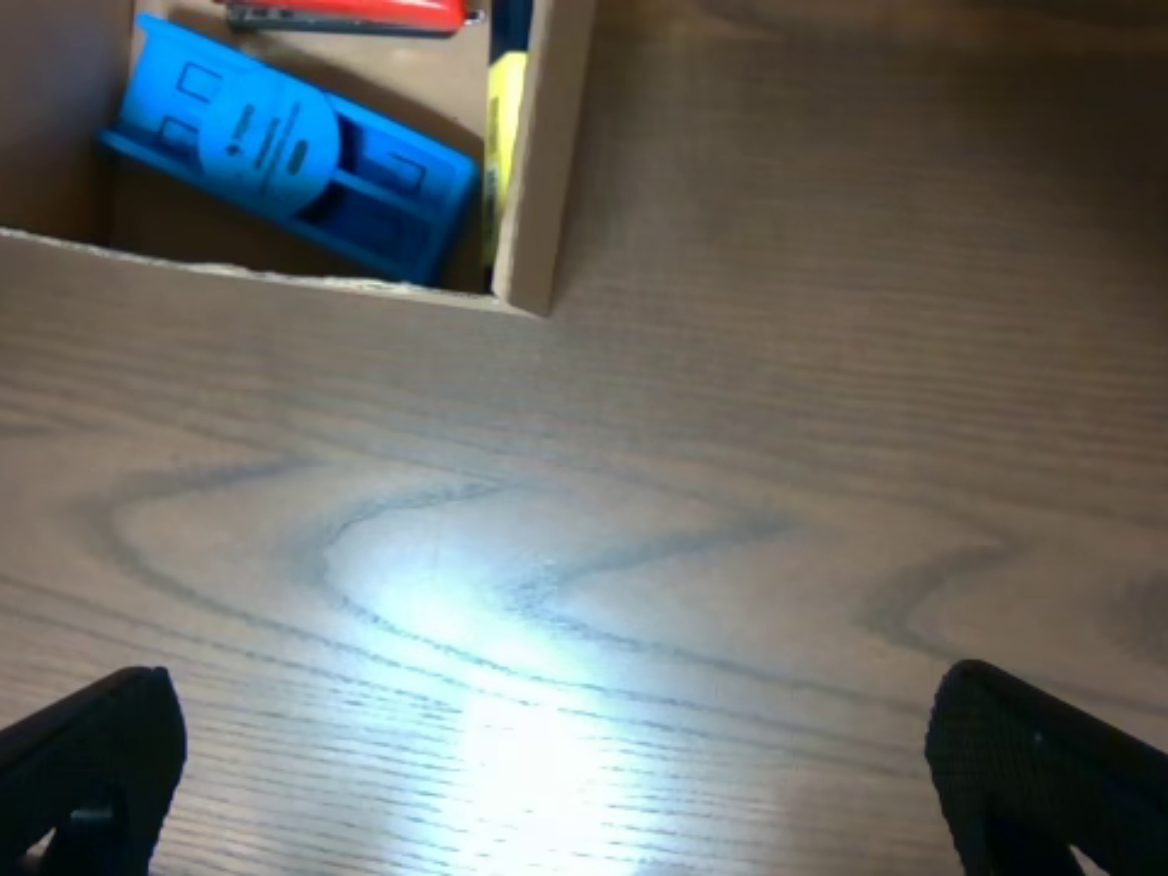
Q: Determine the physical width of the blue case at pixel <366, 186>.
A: My estimate is 5.0 cm.
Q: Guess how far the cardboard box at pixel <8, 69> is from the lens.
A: Looks like 26.1 cm.
